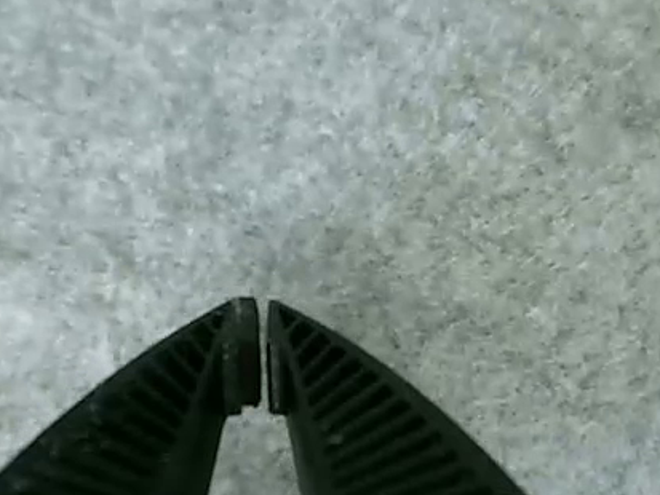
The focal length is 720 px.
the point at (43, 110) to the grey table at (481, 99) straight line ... 7.5 cm
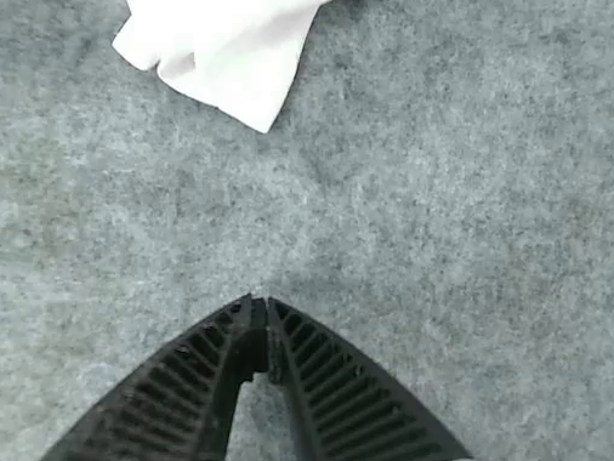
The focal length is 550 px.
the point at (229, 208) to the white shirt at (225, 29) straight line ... 3.9 cm
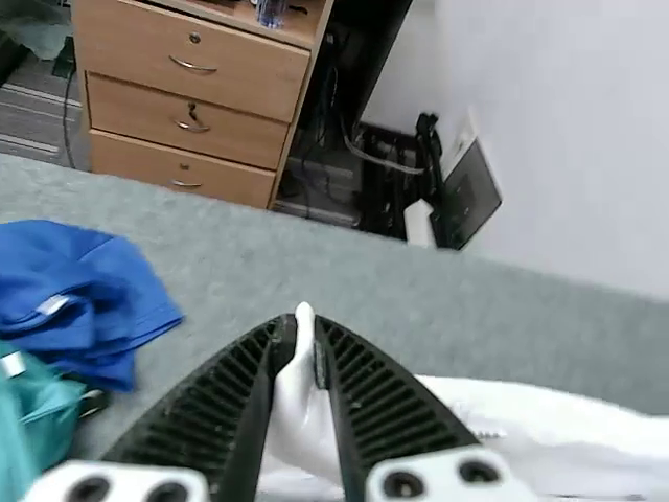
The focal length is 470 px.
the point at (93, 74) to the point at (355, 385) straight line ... 122.4 cm
